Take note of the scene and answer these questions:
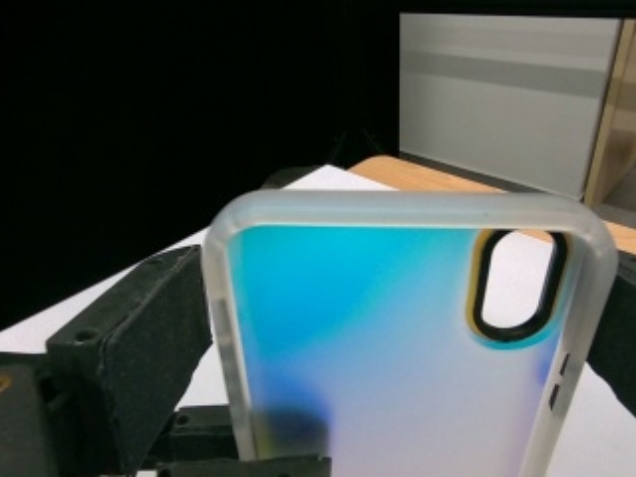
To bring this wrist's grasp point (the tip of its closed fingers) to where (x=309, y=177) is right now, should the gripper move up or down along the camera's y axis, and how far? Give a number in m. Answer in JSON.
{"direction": "up", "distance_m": 0.083}

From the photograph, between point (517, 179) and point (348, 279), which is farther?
point (517, 179)

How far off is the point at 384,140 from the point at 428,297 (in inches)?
62.61

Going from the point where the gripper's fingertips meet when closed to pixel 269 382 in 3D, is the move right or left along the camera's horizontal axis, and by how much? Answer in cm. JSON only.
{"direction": "left", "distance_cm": 2.7}

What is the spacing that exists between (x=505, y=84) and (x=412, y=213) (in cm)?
150.6

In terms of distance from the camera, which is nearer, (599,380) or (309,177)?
(599,380)

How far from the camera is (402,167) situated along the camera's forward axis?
57.8cm

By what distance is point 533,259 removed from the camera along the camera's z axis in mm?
361

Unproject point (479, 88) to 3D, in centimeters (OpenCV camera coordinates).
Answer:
(55.7, -51.6, 143.9)

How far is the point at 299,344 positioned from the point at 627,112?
1445mm

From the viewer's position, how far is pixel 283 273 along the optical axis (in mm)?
78

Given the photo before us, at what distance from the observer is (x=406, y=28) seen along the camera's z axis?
1.540m

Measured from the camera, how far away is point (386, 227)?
72 mm

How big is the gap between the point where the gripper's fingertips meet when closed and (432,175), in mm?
466

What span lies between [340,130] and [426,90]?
36.1 centimetres

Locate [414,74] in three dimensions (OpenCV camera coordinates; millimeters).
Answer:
(367, -622, 1609)

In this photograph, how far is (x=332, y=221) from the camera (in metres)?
0.071

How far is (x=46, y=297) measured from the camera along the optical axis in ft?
3.688

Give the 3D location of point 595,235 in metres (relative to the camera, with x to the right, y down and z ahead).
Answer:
(0.047, 0.000, 0.069)

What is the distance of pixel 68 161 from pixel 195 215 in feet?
1.322

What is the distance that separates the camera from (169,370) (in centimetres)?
7.6

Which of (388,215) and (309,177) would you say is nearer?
(388,215)

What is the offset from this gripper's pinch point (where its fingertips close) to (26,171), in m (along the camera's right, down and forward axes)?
(-0.649, -0.151, 0.872)

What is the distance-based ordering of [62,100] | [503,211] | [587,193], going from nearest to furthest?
[503,211], [62,100], [587,193]

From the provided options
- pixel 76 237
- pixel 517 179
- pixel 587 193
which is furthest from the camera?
pixel 517 179

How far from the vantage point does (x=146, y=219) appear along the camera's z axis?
1.243 metres

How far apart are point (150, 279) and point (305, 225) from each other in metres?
0.029
